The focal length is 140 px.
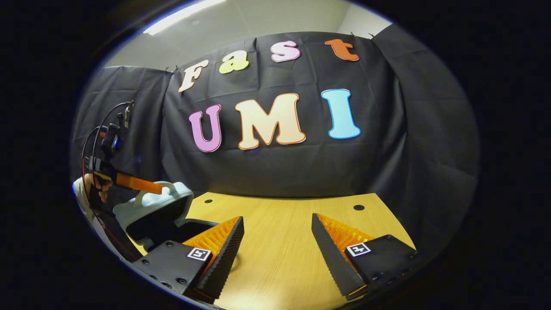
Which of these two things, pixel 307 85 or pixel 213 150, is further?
pixel 213 150

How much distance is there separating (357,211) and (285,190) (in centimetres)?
42.9

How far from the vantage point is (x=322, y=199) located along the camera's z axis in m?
0.727

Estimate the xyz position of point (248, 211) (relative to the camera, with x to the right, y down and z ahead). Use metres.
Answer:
(-0.150, 0.321, 0.679)

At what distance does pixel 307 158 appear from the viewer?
71.6cm

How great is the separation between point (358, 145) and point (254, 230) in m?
0.701

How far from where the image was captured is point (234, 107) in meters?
0.764

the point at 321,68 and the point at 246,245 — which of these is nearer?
the point at 246,245

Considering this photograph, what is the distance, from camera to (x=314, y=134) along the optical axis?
0.688 m

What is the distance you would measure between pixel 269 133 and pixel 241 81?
0.452 metres

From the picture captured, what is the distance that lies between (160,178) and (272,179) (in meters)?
1.036

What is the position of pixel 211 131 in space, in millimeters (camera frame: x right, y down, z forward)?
(-419, -199, 809)

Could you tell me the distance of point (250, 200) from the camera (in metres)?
0.808

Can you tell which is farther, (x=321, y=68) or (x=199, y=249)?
(x=321, y=68)

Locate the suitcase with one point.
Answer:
(159,208)

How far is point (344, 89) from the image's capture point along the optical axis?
61.6 cm

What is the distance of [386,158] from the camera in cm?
62.7

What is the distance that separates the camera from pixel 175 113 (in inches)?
34.65
